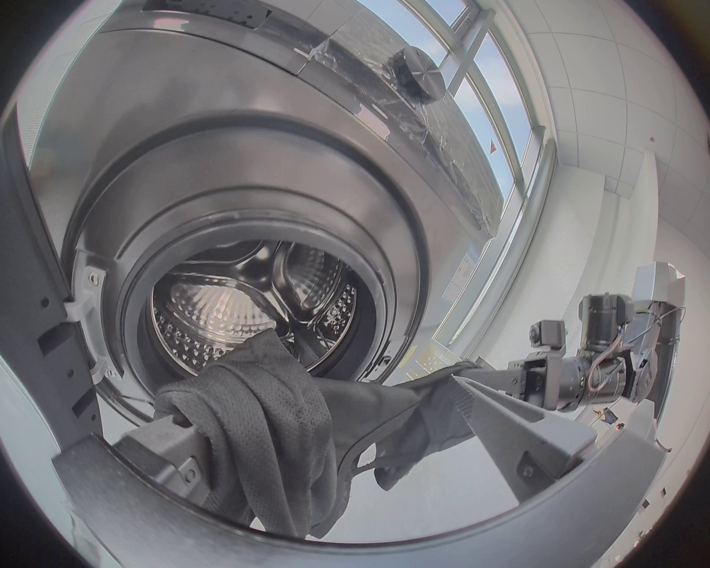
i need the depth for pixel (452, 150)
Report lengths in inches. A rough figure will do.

It's roughly 7 inches from the lens.

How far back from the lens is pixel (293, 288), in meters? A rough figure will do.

Close to 0.51 meters.

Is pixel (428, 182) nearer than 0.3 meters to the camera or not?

Yes

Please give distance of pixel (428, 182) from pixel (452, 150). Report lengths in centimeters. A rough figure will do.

5 centimeters

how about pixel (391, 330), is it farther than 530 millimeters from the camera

No

